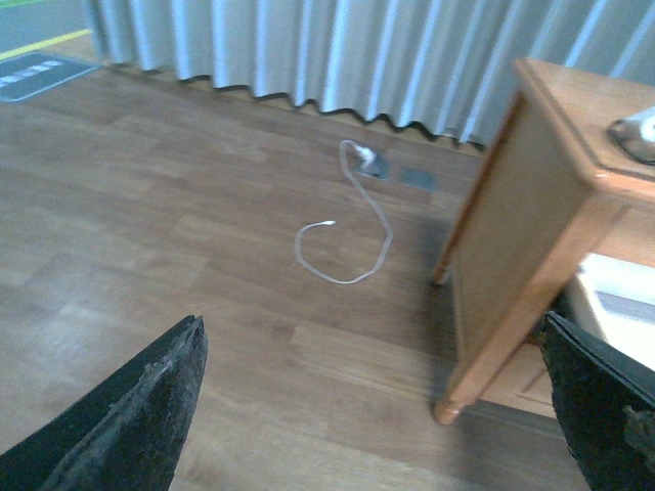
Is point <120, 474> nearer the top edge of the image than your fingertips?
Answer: no
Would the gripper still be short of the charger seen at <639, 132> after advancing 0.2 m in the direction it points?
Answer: yes
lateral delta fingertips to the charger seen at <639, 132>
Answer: right by 0.292 m
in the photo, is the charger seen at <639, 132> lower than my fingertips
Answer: no
